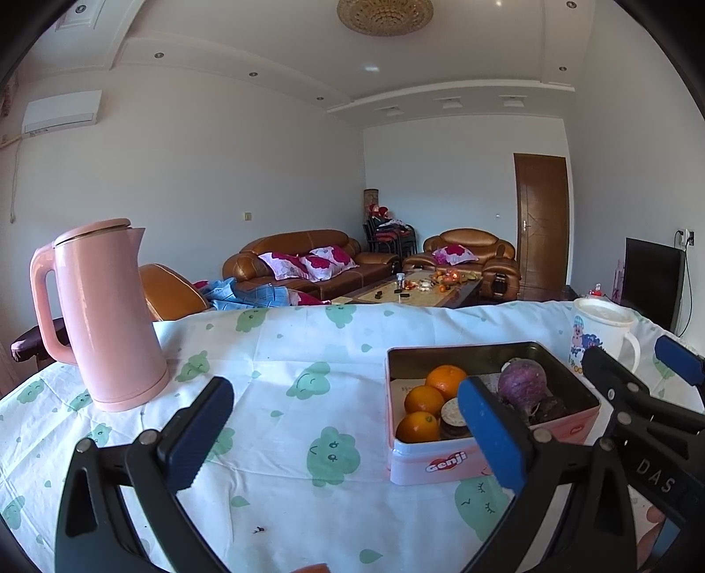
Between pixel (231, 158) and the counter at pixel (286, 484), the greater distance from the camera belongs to pixel (231, 158).
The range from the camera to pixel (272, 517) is 0.14 m.
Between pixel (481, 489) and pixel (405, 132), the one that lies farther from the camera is pixel (405, 132).
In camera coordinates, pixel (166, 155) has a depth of 1.84 m.
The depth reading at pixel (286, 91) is 2.71 m.
